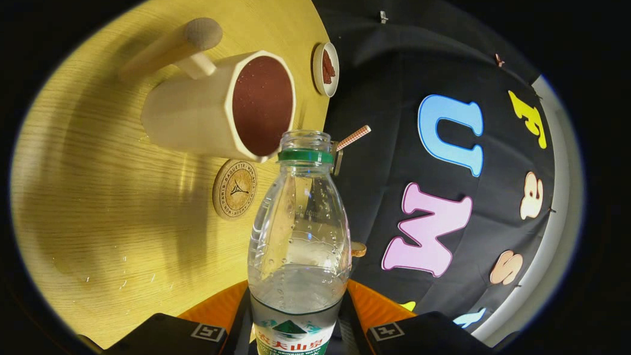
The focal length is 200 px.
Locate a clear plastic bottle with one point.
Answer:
[299, 245]

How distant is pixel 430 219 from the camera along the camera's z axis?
1.944ft

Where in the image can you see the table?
(106, 238)

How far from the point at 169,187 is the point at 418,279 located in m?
0.81

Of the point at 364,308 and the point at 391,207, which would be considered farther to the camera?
the point at 391,207

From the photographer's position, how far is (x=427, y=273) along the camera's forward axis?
22.65 inches

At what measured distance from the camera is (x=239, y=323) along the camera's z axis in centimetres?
6.6

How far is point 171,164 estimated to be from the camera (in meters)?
0.15

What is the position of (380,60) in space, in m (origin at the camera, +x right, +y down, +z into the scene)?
(0.291, -0.585, 0.674)

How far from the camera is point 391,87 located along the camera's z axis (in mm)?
658

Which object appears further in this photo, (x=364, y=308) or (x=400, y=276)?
(x=400, y=276)

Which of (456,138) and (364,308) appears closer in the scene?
(364,308)

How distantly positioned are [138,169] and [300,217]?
0.14 metres

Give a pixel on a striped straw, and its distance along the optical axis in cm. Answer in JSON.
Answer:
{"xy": [352, 137], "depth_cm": 38.0}

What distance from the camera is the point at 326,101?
2.139 feet

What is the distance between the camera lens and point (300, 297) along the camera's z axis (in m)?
0.08

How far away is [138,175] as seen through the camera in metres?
0.11

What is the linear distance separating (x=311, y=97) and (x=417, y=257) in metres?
0.69

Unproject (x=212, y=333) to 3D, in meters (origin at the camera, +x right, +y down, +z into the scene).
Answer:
(-0.042, 0.074, 0.048)

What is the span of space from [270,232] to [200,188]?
0.467 ft

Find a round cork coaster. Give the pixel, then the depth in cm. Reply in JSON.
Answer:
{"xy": [234, 188], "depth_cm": 24.3}

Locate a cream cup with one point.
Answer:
(197,112)

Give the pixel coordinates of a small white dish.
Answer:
(326, 69)
